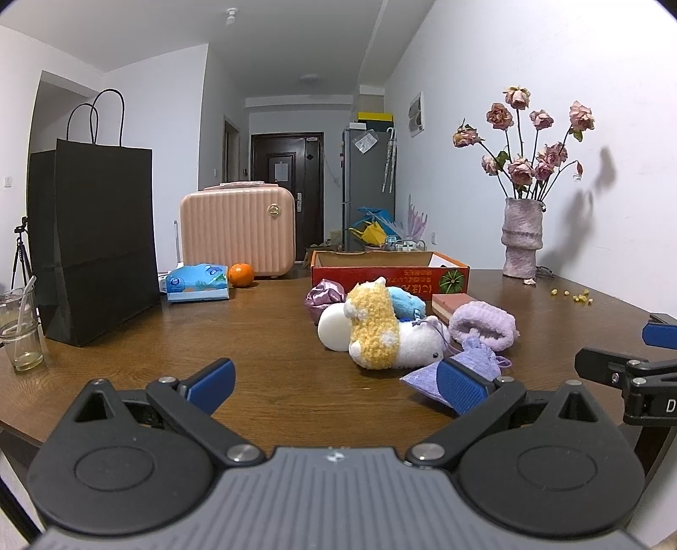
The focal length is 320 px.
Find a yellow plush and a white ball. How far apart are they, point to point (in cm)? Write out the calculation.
Yellow plush: at (375, 336), depth ~ 34.1 cm
White ball: at (334, 327), depth ~ 40.7 cm
Gap in the image plane ~ 4.4 cm
Depth gap = 40.7 - 34.1 = 6.6 cm
Total distance = sqrt(gap in the image plane**2 + depth gap**2) = sqrt(4.4**2 + 6.6**2) = 7.9 cm
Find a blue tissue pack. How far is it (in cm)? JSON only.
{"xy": [203, 281], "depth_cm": 60.5}
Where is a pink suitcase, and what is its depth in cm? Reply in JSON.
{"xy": [240, 222], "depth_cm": 76.2}
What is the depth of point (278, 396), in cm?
31.0
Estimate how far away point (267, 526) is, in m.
0.038
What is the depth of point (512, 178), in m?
0.685
